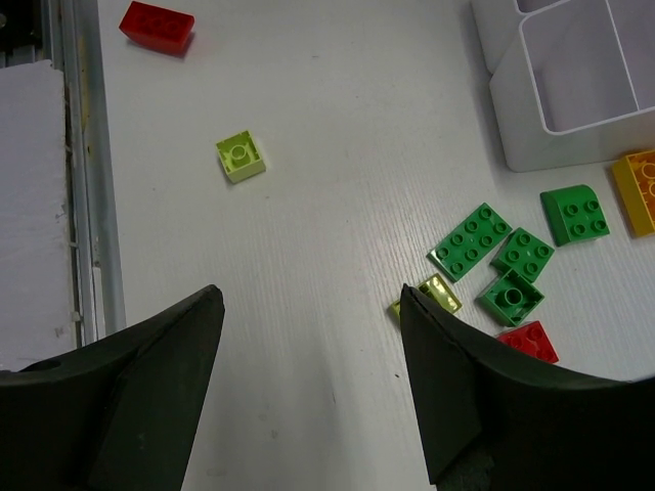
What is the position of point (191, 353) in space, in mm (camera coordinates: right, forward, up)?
(-40, 117, -30)

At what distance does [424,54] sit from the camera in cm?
36.8

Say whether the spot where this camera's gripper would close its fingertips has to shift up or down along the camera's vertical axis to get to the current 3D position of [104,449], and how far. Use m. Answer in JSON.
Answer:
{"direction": "down", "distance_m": 0.020}

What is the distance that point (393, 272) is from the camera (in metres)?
0.326

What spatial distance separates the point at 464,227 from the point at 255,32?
0.887 ft

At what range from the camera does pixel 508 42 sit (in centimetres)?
31.2

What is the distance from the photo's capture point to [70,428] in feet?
0.205

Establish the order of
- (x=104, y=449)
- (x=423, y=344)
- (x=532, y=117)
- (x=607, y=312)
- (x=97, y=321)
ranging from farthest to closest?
(x=97, y=321)
(x=607, y=312)
(x=532, y=117)
(x=423, y=344)
(x=104, y=449)

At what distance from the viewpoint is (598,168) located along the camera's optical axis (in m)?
0.334

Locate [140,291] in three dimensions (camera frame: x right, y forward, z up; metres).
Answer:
(-0.157, 0.334, -0.033)

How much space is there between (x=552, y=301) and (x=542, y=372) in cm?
27.7

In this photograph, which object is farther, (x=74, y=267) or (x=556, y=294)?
(x=74, y=267)

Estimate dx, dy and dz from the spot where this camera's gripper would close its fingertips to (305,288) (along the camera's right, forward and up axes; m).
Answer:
(-0.012, 0.177, -0.014)

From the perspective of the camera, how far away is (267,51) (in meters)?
0.379

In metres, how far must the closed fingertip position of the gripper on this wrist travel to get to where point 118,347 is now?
0.073

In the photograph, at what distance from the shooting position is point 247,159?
1.107ft

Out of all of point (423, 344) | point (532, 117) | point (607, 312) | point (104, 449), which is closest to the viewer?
point (104, 449)

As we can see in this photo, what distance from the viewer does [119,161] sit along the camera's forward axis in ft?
1.187

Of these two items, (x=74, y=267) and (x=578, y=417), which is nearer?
(x=578, y=417)

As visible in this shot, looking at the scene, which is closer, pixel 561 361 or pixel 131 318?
pixel 561 361

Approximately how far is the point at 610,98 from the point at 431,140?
0.425 ft

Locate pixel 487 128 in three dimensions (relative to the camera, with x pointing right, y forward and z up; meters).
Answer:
(0.140, 0.349, 0.108)

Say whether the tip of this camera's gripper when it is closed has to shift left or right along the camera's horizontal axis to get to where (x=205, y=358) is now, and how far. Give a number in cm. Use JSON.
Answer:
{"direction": "left", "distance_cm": 3.4}

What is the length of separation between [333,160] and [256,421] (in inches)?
8.79

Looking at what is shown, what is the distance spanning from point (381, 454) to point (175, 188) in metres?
0.276

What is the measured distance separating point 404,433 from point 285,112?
28.7cm

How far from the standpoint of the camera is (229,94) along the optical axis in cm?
37.1
